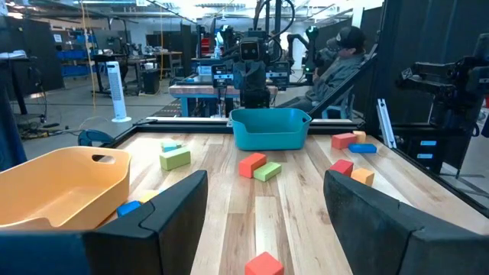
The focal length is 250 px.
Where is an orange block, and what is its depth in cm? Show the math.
Location: (255, 160)
Edge pixels: (241, 175), (260, 153)
Span in pixels = sqrt((260 - 241)^2 + (175 - 153)^2) = 29 px
Actual span ≈ 6.3 cm
Depth = focal length * actual span / span in pixels = 250 * 6.3 / 29 = 54.3 cm
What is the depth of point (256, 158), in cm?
51.8
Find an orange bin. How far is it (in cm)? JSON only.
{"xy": [65, 189], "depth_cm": 42.7}
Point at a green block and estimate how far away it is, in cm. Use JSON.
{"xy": [270, 169], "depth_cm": 50.5}
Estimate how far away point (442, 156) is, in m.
0.772
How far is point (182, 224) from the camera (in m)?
0.075
